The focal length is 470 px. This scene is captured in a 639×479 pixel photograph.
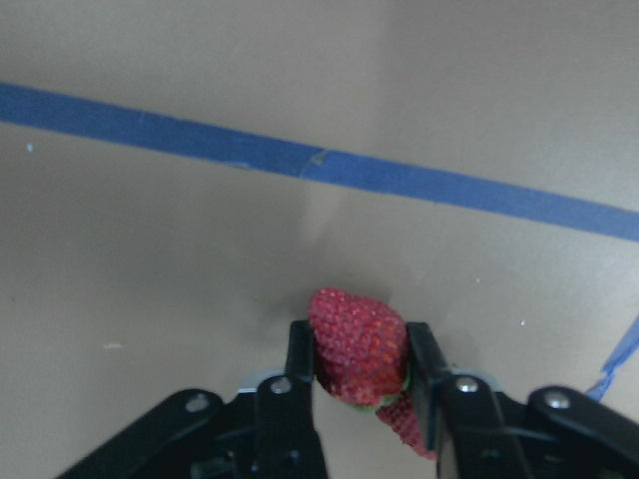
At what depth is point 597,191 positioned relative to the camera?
0.481 ft

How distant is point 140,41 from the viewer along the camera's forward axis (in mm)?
110

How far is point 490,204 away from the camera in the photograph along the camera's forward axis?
0.144m

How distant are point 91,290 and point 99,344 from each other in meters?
0.021

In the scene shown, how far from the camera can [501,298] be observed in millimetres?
163

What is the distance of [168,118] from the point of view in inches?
4.69

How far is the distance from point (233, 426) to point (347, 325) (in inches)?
1.71

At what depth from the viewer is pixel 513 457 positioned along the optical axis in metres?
0.080

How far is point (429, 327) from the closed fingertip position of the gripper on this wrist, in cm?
2.6

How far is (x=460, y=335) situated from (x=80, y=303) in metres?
0.127

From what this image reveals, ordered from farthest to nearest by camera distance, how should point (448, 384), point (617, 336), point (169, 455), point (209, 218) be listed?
point (617, 336) > point (209, 218) > point (448, 384) > point (169, 455)

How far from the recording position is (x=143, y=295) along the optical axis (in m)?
0.143

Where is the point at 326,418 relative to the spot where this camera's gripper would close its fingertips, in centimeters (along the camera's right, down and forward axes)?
(-1.2, 3.1, 2.1)

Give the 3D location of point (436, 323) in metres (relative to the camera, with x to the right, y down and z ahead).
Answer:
(0.038, 0.030, 0.164)

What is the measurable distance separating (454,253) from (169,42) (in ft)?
0.336

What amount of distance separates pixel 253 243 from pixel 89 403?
8.5 centimetres

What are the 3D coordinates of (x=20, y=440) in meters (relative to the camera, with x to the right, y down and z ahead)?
(-0.110, 0.072, 0.166)

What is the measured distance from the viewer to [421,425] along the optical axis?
13.1 centimetres

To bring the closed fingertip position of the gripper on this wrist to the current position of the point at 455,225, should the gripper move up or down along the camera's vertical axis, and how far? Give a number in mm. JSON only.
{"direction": "up", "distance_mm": 43}

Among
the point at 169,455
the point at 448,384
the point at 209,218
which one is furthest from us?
the point at 209,218

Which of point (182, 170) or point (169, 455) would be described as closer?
point (169, 455)

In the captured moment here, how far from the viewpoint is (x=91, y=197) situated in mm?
126

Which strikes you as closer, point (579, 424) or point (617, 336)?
point (579, 424)

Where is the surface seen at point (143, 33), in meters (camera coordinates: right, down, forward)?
(-0.043, -0.048, 0.109)

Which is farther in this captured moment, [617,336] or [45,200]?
[617,336]

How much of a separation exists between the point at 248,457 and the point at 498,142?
0.106 m

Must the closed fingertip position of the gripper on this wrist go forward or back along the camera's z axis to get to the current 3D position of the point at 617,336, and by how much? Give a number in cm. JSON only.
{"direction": "forward", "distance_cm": 2.1}
